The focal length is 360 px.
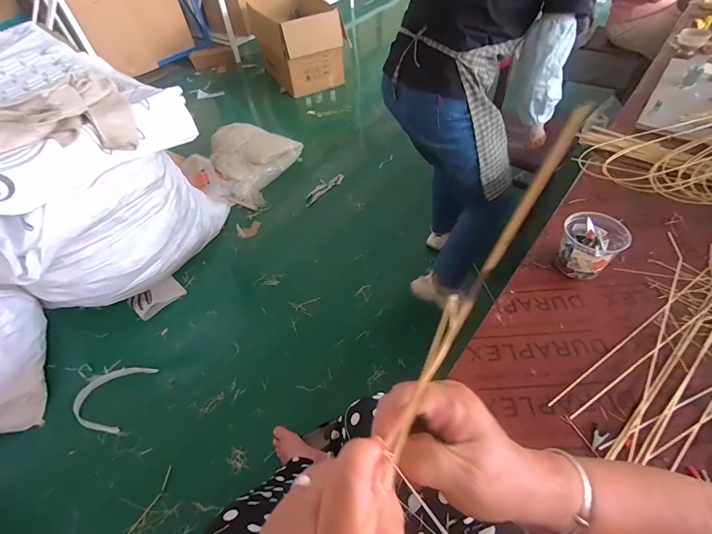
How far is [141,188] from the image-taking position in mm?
1341

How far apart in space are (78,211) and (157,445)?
86.7 cm

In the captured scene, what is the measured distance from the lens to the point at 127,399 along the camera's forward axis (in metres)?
1.363

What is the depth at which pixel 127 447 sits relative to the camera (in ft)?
4.153

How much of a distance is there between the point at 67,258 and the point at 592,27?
2.771 metres

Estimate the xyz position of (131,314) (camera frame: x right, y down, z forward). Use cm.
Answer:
(-100.1, 21.3, 159.1)

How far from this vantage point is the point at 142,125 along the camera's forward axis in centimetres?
136.0

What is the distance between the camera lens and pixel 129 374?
4.667ft

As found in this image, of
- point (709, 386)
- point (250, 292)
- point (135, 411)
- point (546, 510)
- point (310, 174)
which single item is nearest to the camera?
point (546, 510)

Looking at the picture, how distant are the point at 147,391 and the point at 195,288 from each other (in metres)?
0.493

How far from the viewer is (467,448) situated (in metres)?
0.195

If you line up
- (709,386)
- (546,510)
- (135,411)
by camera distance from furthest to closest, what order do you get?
(135,411)
(709,386)
(546,510)

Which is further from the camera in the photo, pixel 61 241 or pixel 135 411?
pixel 135 411

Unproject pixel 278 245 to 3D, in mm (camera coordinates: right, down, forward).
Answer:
(-415, -115, 1920)

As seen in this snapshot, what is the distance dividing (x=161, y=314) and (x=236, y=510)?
1.300m

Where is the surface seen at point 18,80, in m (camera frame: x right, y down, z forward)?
(-1.393, -0.772, 1.476)

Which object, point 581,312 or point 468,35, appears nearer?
point 581,312

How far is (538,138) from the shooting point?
1226 mm

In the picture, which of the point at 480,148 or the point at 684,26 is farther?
the point at 684,26

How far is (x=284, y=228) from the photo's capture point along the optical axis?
6.434ft

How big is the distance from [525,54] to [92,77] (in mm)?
1554

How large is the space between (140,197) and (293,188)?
2.973 feet

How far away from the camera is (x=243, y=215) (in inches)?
78.21
